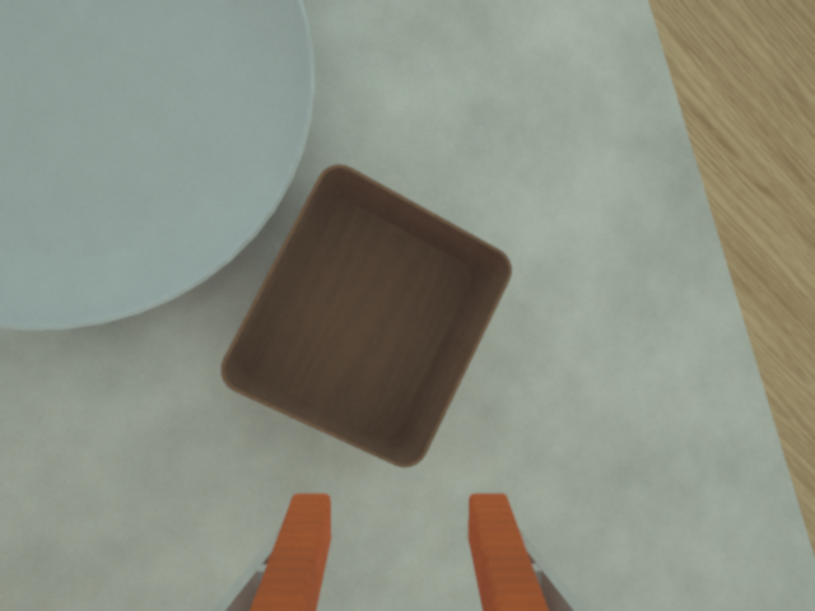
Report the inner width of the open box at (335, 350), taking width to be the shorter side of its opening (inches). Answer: 3.4
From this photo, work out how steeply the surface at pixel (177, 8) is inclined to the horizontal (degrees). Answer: 0
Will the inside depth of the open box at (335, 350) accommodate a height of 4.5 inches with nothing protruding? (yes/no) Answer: No.
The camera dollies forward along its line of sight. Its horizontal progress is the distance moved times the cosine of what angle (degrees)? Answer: 79
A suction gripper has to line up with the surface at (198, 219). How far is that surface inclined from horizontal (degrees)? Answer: 25
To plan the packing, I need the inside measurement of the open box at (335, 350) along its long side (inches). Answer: 3.8
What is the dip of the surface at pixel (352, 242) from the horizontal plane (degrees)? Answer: 0
